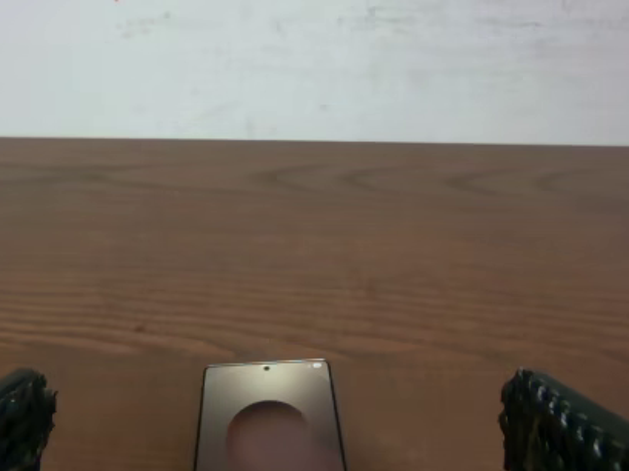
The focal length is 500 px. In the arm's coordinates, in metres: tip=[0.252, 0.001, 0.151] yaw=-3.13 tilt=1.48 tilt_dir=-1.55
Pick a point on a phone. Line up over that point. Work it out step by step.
Phone: at (268, 447)
Where the gripper would land: below the picture
Gap right in the picture ≈ -0.006 m
Gap up in the picture ≈ 0.099 m
Picture right, in the arm's axes = (cos(yaw), sin(yaw)) = (cos(-3.13), sin(-3.13)) = (-1.000, -0.012)
Picture up, in the arm's axes = (-sin(yaw), cos(yaw)) = (0.012, -1.000)
Move = gap right × picture right + gap up × picture up = -0.006 × (-1.000, -0.012) + 0.099 × (0.012, -1.000) = (0.007, -0.099) m
New position = tip + move = (0.252, 0.001) + (0.007, -0.099) = (0.259, -0.098) m
Length of the move = √(0.007² + (-0.099)²) = 0.099 m
Already lined up (within 0.02 m)? 0.099 ≥ 0.02, so no
